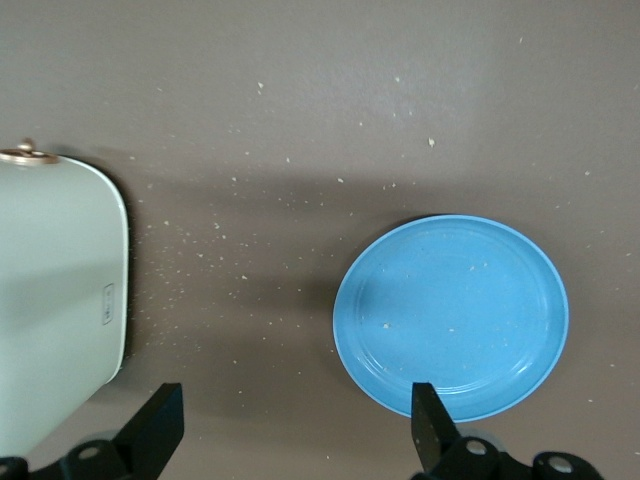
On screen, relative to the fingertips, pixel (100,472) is lower.
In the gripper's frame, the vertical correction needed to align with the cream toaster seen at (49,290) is 0.8 in up.
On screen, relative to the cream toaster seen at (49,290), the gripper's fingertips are lower.
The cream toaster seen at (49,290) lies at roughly 10.5 in from the camera.
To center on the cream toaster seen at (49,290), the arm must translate left.
